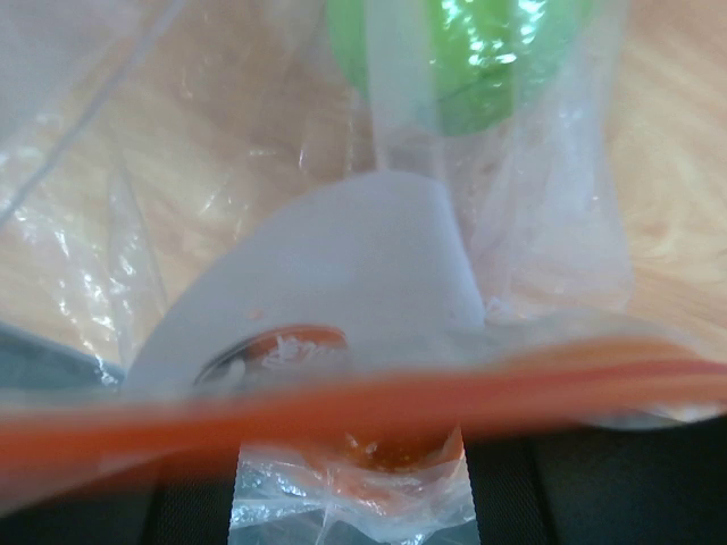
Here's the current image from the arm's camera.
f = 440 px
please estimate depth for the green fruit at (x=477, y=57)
Close to 0.144 meters.

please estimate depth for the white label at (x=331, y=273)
Close to 0.163 meters.

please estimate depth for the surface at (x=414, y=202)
Close to 0.168 meters.

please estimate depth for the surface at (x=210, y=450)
Close to 0.098 meters.

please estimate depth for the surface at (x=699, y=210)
Close to 0.174 meters.

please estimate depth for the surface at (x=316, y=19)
Close to 0.147 meters.

